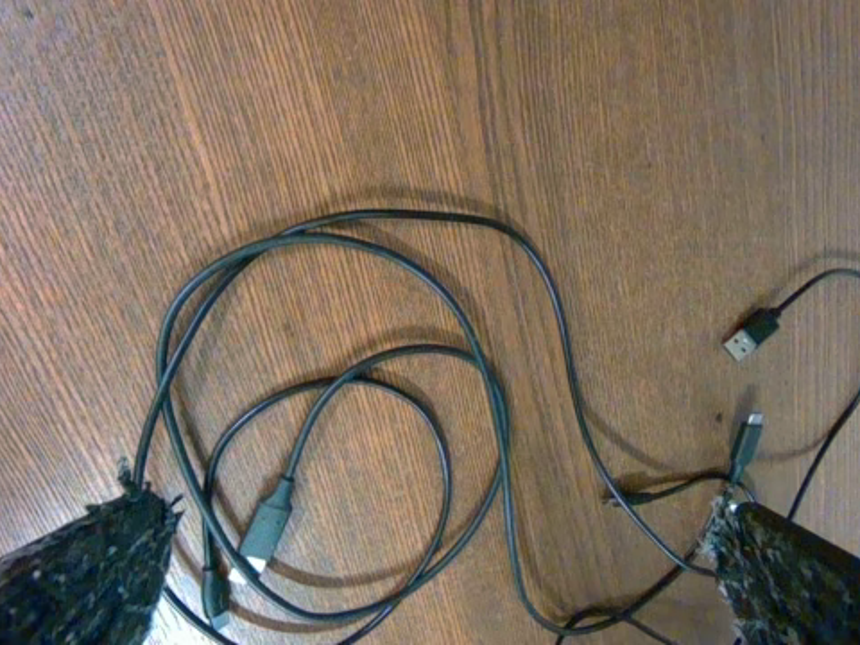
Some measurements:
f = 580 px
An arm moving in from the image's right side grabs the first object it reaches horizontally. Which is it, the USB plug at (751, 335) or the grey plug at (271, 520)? The USB plug
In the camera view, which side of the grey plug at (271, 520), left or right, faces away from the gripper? Left
